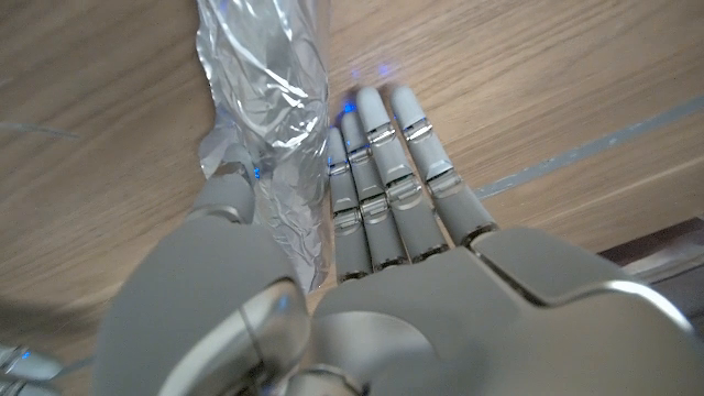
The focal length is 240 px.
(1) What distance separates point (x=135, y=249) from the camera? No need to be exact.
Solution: 18 centimeters
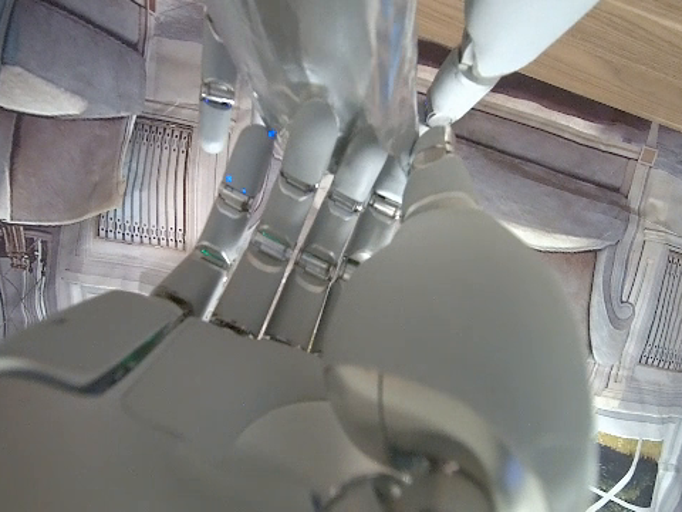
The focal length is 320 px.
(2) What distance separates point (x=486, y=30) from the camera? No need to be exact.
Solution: 12 centimeters
